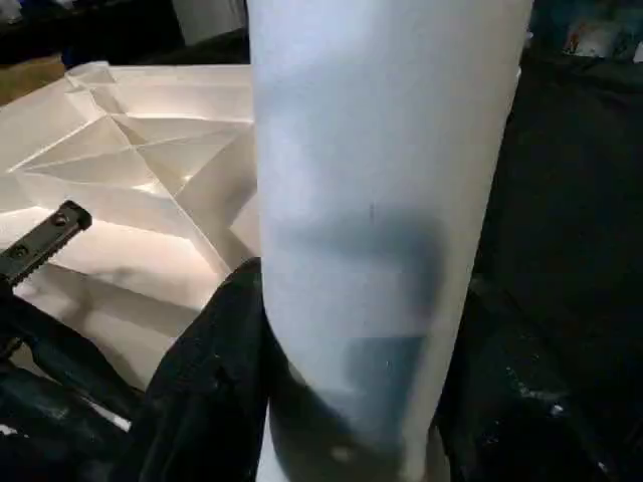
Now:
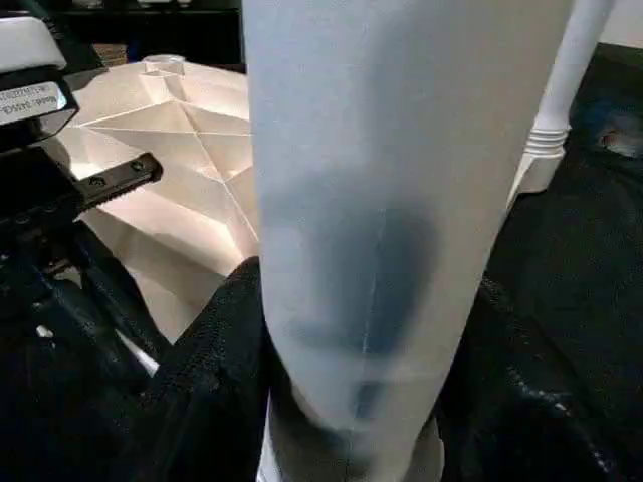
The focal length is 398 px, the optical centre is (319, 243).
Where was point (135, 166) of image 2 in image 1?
[57, 220]
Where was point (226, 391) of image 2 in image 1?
on the gripper
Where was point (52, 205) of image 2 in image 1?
out of view
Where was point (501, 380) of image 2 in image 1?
on the gripper
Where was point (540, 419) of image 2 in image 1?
on the gripper
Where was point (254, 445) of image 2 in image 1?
on the gripper
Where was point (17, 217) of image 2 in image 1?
out of view
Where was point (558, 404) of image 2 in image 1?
on the gripper
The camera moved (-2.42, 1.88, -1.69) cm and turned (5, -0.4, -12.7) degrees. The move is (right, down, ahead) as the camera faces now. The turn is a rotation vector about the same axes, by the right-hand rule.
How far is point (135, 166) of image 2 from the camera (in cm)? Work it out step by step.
Same point in image 1: (57, 220)
Lens distortion: small
Corrected for the turn = (57, 220) rotated by (-5, 0.4, 12.7) degrees = (70, 198)
Disparity in x = 70 - 135 = -65 px
Pixels from centre = 70 - 319 = -249 px
Depth = (focal length × move right - pixels from centre × move ahead) / disparity = (398 × (-2.42) - (-249) × (-1.69)) / (-65) = (-963.16 - 420.81) / (-65) = -1383.97 / (-65) = 21.3 cm
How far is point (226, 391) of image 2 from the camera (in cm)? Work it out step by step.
Same point in image 1: it moves with the camera, so can't triangulate
Depth by eye ≈ 5.9 cm
